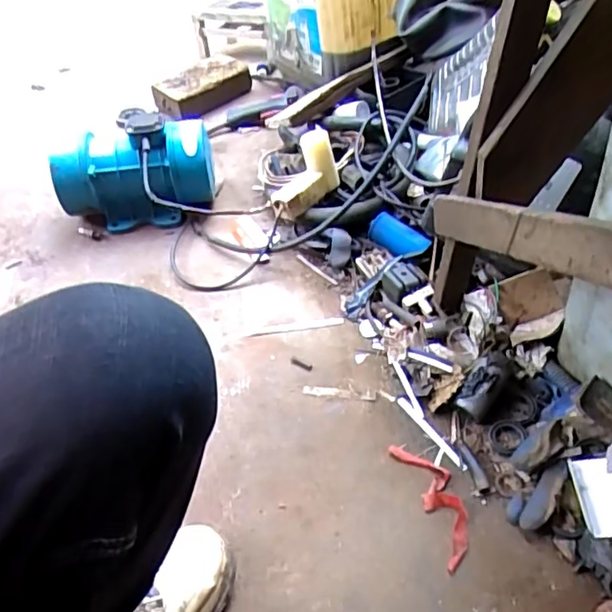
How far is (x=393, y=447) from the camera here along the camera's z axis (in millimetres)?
707

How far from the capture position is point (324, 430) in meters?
0.73

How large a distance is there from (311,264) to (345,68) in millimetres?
399

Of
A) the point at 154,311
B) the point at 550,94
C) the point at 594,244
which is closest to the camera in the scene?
the point at 154,311

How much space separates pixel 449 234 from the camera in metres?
0.65

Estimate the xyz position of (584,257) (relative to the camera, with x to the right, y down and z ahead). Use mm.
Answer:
(208, -36, 439)

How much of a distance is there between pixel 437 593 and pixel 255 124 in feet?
3.08

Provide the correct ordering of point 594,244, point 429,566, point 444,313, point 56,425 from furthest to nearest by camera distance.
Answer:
point 444,313
point 429,566
point 594,244
point 56,425

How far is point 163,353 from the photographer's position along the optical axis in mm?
252

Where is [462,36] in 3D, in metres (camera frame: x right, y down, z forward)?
(0.224, -0.385, 0.838)

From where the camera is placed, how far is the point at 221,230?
3.207 feet

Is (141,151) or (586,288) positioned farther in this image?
(141,151)

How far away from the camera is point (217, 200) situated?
1.08 meters

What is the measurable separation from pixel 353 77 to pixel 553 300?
21.58 inches

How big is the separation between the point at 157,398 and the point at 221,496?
1.546ft

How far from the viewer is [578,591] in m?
0.58

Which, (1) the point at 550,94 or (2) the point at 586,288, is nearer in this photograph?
(1) the point at 550,94

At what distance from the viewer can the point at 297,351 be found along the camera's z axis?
0.81 metres

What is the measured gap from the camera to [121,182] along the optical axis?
919 mm

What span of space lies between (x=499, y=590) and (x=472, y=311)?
1.073 ft

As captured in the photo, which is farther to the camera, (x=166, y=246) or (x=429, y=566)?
(x=166, y=246)

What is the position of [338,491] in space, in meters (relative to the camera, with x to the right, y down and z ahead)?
(0.037, 0.214, 0.679)

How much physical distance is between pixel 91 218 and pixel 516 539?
30.73 inches
